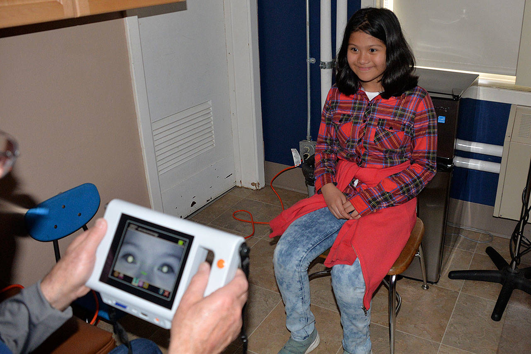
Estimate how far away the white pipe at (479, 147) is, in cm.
250.2
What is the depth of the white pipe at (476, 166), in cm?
254.1
